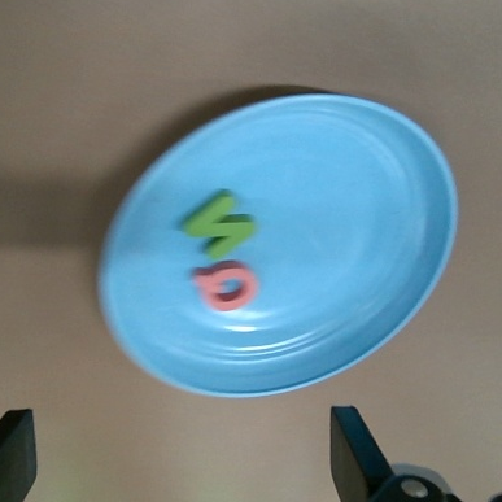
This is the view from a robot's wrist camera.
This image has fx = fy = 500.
How far off is the blue plate from whoever took this picture? Give it in millimeters. Leave out the unit.
288
Give your best guess for how wide the blue plate is. Give it in millimeters. Leave out the unit.
195
